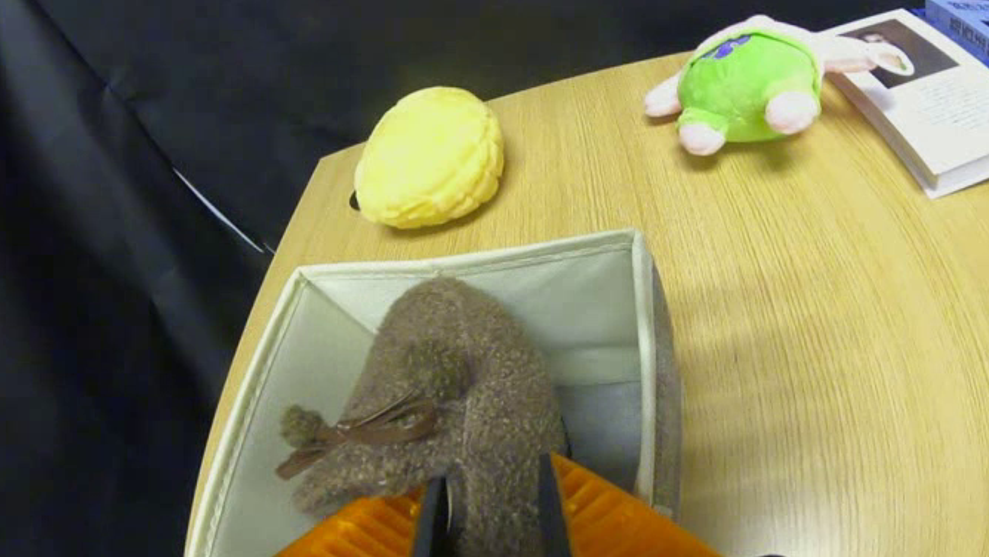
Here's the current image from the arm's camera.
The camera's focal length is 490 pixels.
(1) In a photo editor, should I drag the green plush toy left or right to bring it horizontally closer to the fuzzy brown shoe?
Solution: Left
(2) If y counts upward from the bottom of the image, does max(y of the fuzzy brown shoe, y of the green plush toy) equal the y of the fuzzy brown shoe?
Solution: No
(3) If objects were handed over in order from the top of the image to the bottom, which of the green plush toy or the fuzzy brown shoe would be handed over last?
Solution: The fuzzy brown shoe
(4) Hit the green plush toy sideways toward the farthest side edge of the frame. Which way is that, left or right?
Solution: Left
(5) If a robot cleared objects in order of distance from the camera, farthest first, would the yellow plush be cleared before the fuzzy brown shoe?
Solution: Yes
